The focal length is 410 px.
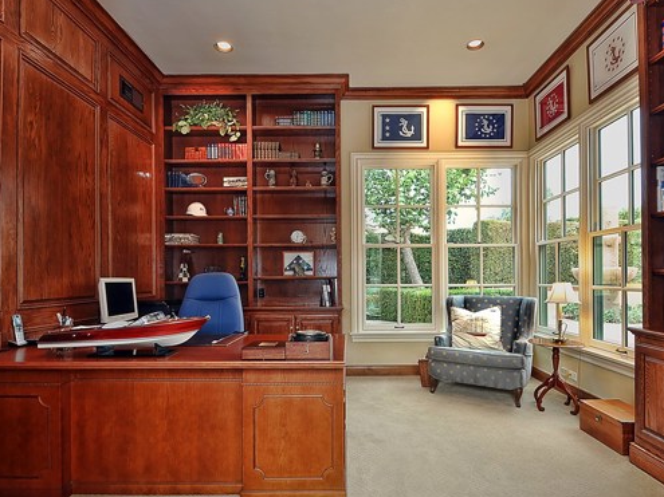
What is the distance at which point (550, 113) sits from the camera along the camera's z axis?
13.4 ft

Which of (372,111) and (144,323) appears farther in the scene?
(372,111)

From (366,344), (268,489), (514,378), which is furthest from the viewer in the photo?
(366,344)

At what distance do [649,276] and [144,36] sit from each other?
14.2 ft

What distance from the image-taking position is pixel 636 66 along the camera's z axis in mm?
2843

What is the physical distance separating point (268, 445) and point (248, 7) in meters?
3.13

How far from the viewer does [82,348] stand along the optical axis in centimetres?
246

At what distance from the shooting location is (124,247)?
3.74 m

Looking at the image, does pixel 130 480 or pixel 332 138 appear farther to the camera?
pixel 332 138

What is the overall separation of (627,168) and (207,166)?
4.08 m

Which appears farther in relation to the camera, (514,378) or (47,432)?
(514,378)

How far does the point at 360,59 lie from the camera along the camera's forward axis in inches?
158

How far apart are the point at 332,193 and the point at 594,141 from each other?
8.52ft

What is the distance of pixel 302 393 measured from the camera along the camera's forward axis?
2.02m

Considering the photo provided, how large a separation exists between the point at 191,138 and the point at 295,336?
11.3ft

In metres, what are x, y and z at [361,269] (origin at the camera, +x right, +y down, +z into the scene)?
(0.35, 0.25, 4.66)

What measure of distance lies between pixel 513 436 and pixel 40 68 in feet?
13.3

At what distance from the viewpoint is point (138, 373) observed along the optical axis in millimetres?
2128

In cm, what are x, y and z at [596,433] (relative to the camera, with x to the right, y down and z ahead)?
(185, 130, 270)

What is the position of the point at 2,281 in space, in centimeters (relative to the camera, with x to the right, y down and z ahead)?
(-191, 20, 245)

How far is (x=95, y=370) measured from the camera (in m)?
2.13

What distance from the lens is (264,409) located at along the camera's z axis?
2.02 m

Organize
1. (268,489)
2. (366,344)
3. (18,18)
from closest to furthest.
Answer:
(268,489) < (18,18) < (366,344)
